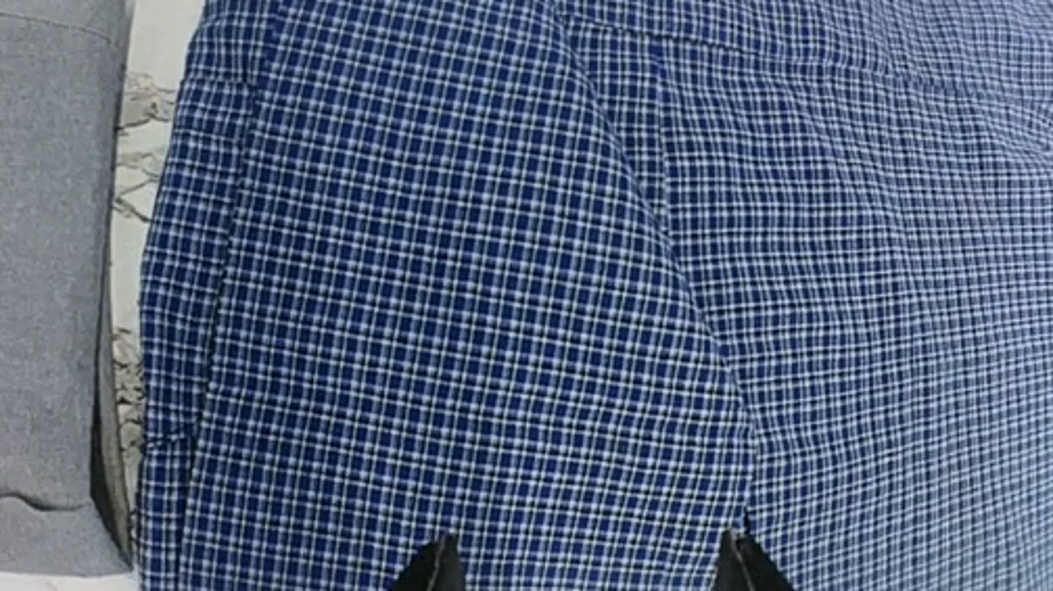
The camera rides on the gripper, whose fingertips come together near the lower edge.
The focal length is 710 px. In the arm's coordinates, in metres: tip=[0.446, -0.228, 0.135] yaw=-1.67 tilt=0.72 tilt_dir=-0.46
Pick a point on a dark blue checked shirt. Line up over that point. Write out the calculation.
Dark blue checked shirt: at (650, 182)
Going straight down, the gripper lands at: (482, 474)
Offset right in the picture ≈ 0.058 m
Offset up in the picture ≈ 0.094 m
Picture right, in the arm's axes = (cos(yaw), sin(yaw)) = (cos(-1.67), sin(-1.67)) = (-0.099, -0.995)
Picture up, in the arm's axes = (-sin(yaw), cos(yaw)) = (0.995, -0.099)
Move = offset right · picture right + offset up · picture up = 0.058 · (-0.099, -0.995) + 0.094 · (0.995, -0.099) = (0.088, -0.067) m
Target = tip + move = (0.446, -0.228) + (0.088, -0.067) = (0.534, -0.295) m
Distance to move = √(0.088² + (-0.067)²) = 0.111 m
Lined up before the move (within 0.02 m)? 0.111 ≥ 0.02, so no
